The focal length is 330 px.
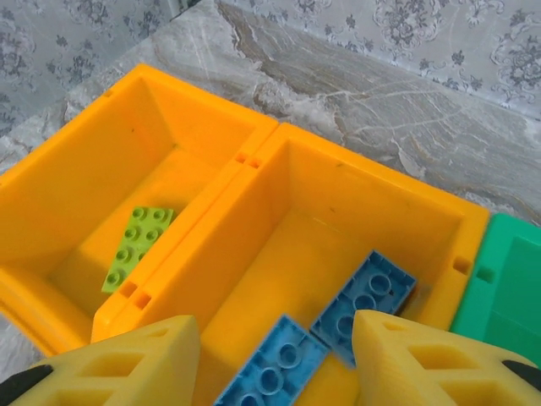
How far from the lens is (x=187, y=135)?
0.862 ft

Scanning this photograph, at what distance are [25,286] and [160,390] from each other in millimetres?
179

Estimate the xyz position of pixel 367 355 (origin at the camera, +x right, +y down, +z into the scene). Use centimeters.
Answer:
(2.4, 3.7, 8.1)

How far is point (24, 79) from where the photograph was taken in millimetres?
375

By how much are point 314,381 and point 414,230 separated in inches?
4.09

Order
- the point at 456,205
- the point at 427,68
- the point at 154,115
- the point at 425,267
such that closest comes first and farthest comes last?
the point at 456,205 → the point at 425,267 → the point at 154,115 → the point at 427,68

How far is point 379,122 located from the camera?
0.296 m

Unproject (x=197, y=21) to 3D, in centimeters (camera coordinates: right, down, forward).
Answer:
(-9.1, -22.4, 40.4)

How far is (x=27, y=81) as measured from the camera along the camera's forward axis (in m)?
0.377

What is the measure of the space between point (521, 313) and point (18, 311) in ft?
0.940

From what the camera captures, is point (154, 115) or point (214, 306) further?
point (154, 115)

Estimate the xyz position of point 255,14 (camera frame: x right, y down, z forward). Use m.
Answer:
(-0.020, -0.231, 0.401)

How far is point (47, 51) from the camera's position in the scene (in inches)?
14.88

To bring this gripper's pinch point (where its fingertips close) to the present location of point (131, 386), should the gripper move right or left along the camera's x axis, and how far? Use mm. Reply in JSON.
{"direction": "left", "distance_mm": 26}

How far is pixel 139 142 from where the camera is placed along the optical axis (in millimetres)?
256

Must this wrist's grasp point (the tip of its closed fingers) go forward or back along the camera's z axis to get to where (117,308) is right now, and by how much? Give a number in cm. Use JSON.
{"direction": "forward", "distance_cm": 5.2}

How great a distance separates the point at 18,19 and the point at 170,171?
253mm

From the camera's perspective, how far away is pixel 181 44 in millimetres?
381

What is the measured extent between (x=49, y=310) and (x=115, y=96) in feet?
0.456

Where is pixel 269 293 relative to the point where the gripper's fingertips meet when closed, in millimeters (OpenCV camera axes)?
(-3, 25, 126)

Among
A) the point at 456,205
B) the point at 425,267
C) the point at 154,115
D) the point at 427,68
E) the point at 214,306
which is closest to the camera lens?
the point at 456,205

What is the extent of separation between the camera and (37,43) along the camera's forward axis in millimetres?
367

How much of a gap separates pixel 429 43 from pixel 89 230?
347 mm

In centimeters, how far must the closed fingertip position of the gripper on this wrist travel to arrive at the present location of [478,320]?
9.1

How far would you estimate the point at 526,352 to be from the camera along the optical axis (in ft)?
0.623

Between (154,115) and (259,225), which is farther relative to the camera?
(154,115)

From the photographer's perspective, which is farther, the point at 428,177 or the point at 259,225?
the point at 428,177
